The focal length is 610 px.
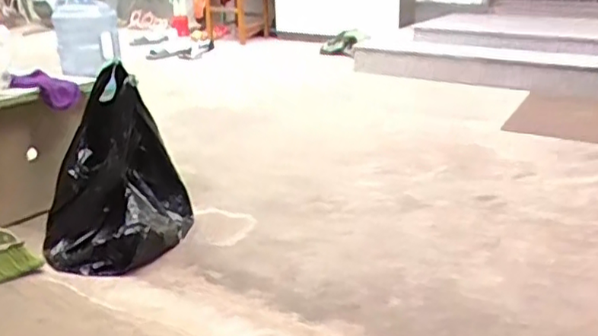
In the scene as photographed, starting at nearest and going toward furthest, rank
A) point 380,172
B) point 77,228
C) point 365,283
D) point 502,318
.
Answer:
point 502,318 → point 365,283 → point 77,228 → point 380,172

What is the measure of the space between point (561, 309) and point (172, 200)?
118.8cm

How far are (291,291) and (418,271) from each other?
352 mm

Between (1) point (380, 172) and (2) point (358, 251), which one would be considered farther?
(1) point (380, 172)

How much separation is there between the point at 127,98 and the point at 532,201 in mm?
1296

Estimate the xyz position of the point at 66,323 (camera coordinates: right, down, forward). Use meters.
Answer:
(-0.548, 0.367, 1.433)

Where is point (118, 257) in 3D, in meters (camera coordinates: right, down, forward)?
(-0.505, 0.250, 1.700)

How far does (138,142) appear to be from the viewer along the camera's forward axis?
1864 millimetres

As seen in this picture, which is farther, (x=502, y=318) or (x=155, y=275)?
(x=155, y=275)

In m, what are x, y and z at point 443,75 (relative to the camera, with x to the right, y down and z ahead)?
(0.687, -0.438, 2.884)

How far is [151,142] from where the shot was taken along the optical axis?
1.904m

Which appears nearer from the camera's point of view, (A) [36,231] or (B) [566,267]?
(B) [566,267]

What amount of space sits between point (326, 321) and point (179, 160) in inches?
43.07

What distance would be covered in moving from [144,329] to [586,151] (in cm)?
164.2

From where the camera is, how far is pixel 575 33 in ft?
6.913

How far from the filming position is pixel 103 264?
170.5 centimetres

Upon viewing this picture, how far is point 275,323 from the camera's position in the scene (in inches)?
57.21

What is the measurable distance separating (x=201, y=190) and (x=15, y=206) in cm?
63.9

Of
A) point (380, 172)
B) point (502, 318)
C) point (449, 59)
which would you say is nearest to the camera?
point (502, 318)

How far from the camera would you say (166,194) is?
1964 mm

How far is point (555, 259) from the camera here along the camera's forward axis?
160.5 cm

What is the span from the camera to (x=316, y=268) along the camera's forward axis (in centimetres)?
164.9

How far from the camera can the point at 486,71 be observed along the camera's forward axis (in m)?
2.663
